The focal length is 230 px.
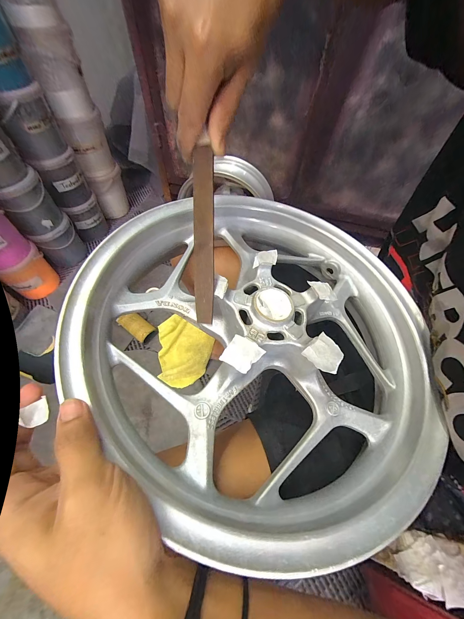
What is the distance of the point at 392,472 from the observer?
0.642 ft

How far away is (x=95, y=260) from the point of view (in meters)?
0.24

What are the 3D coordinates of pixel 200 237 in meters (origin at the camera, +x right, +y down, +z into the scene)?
(-0.029, -0.067, 0.217)

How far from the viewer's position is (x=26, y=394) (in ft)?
0.57

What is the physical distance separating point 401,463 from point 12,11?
1.34 meters

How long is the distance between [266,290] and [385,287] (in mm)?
182

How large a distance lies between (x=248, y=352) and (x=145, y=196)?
139.4cm

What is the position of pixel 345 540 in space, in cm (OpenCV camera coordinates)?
(7.7, 15.6, 15.7)

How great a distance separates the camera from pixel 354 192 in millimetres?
880

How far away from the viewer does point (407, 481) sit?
186mm

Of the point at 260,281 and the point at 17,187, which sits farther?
the point at 17,187

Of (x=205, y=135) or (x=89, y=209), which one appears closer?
(x=205, y=135)

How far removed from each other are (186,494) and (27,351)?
0.91m

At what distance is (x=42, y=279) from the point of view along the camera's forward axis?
2.896ft

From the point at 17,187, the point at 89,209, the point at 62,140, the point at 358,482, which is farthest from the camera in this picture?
the point at 89,209

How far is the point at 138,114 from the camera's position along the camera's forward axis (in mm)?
1033

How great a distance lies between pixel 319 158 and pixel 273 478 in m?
0.97

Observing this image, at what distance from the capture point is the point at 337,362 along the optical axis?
212 mm

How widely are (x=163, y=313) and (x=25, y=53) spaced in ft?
2.90

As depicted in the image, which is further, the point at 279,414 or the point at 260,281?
the point at 279,414

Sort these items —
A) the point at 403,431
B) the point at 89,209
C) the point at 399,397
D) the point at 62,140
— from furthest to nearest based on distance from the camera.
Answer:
the point at 89,209 → the point at 62,140 → the point at 399,397 → the point at 403,431

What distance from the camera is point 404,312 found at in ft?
0.95

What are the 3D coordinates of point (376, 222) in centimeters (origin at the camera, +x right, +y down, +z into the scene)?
(58.9, -35.6, 95.2)
